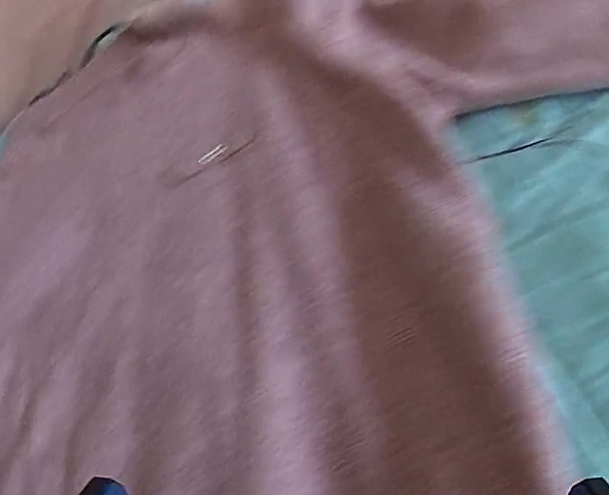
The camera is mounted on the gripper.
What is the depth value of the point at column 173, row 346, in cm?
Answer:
26.4 cm
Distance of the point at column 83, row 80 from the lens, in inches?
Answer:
20.5 in
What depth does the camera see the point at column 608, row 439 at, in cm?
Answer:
15.7 cm
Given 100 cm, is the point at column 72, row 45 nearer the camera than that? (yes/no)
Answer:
Yes
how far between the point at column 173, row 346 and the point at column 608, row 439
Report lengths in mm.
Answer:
205 mm
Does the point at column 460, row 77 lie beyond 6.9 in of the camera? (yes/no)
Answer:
Yes
